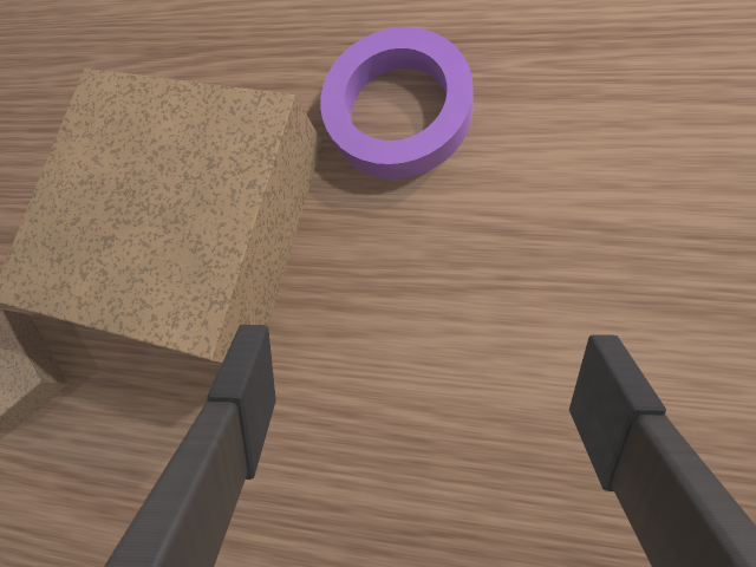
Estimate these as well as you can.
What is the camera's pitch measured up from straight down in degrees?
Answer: 17
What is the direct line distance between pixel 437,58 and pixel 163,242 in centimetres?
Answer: 23.2
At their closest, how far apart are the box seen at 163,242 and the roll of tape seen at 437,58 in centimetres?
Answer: 0.8
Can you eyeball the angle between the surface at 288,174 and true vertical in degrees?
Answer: 0
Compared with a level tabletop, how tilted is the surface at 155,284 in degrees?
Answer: 0
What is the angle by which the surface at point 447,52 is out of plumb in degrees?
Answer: 90
